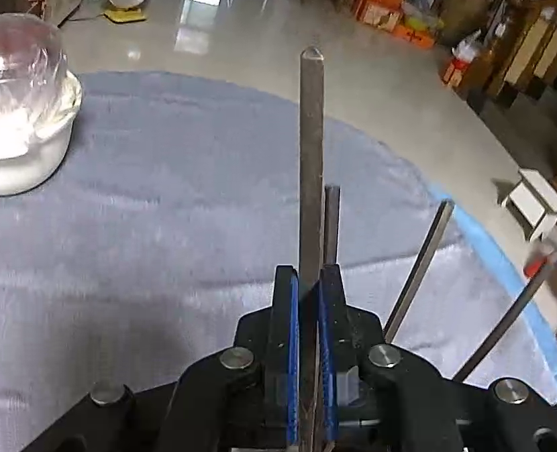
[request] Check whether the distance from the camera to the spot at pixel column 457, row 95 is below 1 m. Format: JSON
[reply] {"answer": false}
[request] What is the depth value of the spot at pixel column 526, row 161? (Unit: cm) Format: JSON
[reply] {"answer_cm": 223.8}
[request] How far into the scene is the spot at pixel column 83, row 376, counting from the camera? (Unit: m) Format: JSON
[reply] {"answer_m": 0.278}
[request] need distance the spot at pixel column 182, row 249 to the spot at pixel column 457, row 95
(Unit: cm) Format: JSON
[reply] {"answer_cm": 307.1}
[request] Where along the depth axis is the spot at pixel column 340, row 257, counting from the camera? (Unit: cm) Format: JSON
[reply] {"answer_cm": 44.9}
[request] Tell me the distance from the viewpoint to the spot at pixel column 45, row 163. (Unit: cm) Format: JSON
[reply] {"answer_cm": 36.2}
